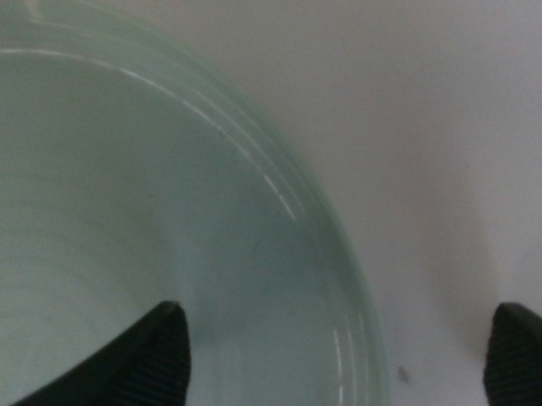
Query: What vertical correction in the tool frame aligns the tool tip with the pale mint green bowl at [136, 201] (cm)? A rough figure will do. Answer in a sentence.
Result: The up/down move of the end effector in its own frame that lines it up with the pale mint green bowl is 3 centimeters up.
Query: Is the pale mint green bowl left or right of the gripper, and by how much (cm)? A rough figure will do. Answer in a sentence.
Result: Measured left/right from the fingertips, the pale mint green bowl sits 5 centimeters left.
